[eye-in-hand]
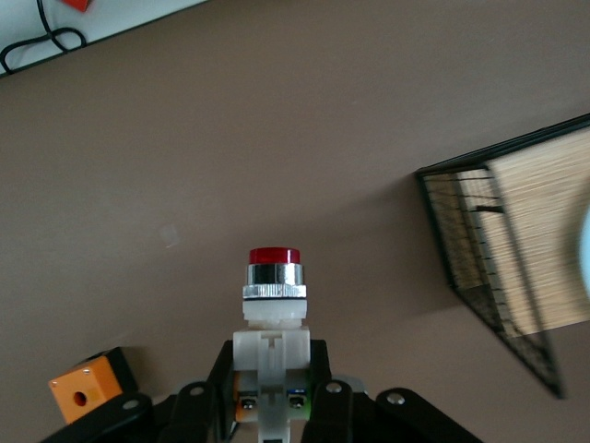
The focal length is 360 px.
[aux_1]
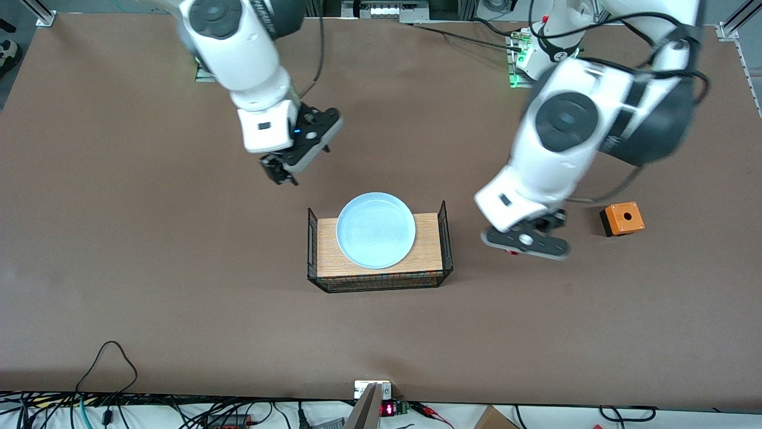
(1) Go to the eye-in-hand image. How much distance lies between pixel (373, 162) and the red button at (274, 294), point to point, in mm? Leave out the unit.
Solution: 336
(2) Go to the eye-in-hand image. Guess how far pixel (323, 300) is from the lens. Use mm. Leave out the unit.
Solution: 482
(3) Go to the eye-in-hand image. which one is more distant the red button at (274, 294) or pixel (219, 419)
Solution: red button at (274, 294)
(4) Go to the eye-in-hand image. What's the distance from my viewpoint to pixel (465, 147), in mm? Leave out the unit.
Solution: 432
